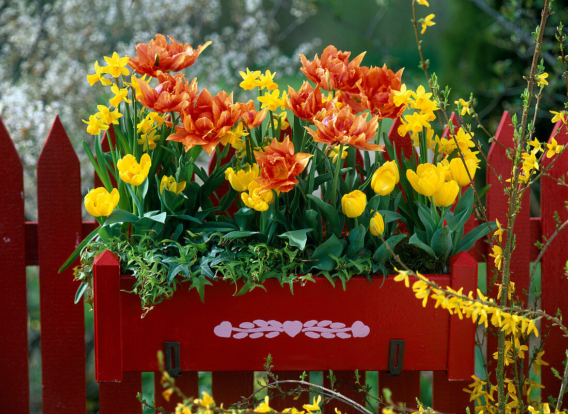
Q1. How far is the metal bracket on box at pixel [395, 357] away from point [15, 182]? Answer in a sentence.
A1. The metal bracket on box at pixel [395, 357] and point [15, 182] are 25.3 inches apart.

Q2. Next, the distance between the orange tulip at pixel [164, 56] and the red wooden planter box at pixel [281, 325]. Answer in a sentence.
A2. The orange tulip at pixel [164, 56] and the red wooden planter box at pixel [281, 325] are 15.2 inches apart.

Q3. Measure how much further back point [15, 182] is relative to the red wooden planter box at pixel [281, 325]. Answer in a sentence.
A3. How much farther point [15, 182] is than the red wooden planter box at pixel [281, 325] from the camera: 7.4 inches.

Q4. Would you say point [45, 285] or the orange tulip at pixel [164, 56] is farther from the camera? Answer in a sentence.
A4. Ranking point [45, 285] and the orange tulip at pixel [164, 56] by depth, the farther comes out as point [45, 285].

Q5. distance from camera to the metal bracket on box at pixel [395, 357]? Answer in a sentence.
A5. Relative to the camera, the metal bracket on box at pixel [395, 357] sits at a depth of 40.3 inches.

Q6. Checking: how far is the tulip leaf at pixel [473, 237] from my camera right now? Answer in a sentence.
A6. Seen from the camera, the tulip leaf at pixel [473, 237] lies at a depth of 40.5 inches.

Q7. need distance point [196, 106] to the tulip leaf at pixel [473, 237]
Answer in a sentence.
A7. Measured in 3D, the distance from point [196, 106] to the tulip leaf at pixel [473, 237] is 15.9 inches.

Q8. Given 20 inches, is point [369, 255] nearer the camera than that? Return a boolean.
A8. false

